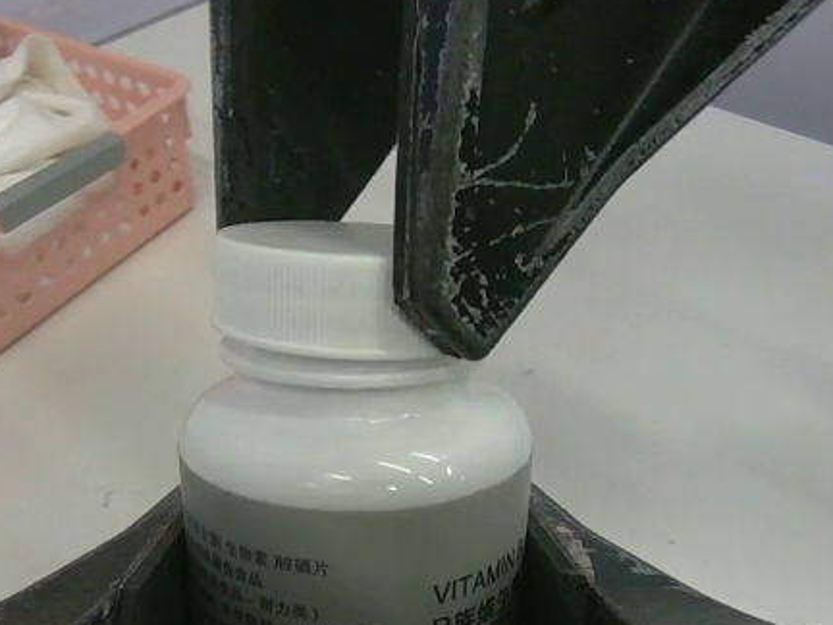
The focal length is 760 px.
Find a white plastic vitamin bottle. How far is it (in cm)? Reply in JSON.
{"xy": [355, 471], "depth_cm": 8.6}
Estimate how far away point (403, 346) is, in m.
0.088
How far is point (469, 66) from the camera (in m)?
0.072
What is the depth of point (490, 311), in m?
0.083
